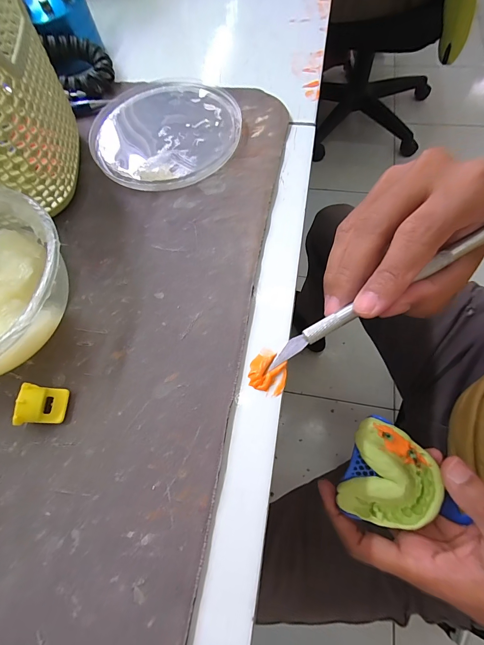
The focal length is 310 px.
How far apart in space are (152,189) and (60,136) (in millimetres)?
57

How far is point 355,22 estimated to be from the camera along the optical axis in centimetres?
89.2

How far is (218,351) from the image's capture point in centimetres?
15.6

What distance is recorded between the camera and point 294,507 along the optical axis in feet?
1.308

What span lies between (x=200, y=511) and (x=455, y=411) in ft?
1.188

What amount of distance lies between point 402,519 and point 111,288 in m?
0.244

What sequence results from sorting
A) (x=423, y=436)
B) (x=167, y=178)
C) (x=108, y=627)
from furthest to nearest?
(x=423, y=436) → (x=167, y=178) → (x=108, y=627)

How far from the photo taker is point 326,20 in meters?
0.267

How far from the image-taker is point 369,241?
0.154 m

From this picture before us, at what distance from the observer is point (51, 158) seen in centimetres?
17.1

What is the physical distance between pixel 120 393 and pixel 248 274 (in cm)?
9.0

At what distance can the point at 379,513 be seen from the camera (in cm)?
21.6

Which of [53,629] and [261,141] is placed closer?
[53,629]

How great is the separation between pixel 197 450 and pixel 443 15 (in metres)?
1.223

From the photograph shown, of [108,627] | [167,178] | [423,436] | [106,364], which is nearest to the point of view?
[108,627]

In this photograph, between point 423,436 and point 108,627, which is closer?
point 108,627

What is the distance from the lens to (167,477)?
0.136m

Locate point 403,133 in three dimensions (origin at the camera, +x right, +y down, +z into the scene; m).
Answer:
(0.609, -0.714, 1.171)

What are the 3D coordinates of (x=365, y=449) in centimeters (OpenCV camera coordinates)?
(8.8, 9.1, 22.1)

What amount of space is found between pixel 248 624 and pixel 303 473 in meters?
0.783

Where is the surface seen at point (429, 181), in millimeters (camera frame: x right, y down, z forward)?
(94, -70, 156)

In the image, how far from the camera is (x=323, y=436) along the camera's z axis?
86.0 centimetres

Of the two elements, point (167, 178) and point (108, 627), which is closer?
point (108, 627)
